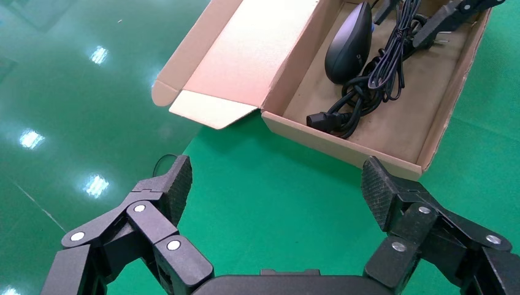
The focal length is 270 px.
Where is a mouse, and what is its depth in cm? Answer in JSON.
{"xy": [347, 43], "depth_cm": 31.2}
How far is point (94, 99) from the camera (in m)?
0.461
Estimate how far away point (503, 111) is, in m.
0.291
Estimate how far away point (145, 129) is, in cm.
41.3
